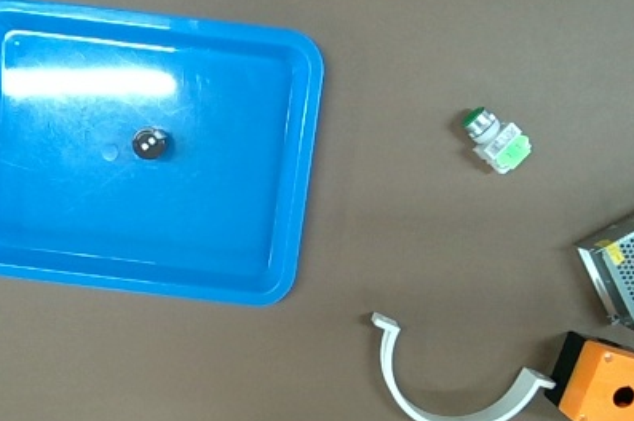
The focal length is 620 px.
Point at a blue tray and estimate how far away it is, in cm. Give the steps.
Location: (64, 203)
Edge pixels: (119, 288), (150, 15)
Apparent size = √((150 - 119)² + (288 - 15)²) = 275 px
Real size ≈ 25.9 cm
Depth = focal length · real size / apparent size = 620 · 25.9 / 275 = 58.4 cm
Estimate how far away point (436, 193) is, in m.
0.62
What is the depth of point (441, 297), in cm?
63.6
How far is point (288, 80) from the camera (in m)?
0.60
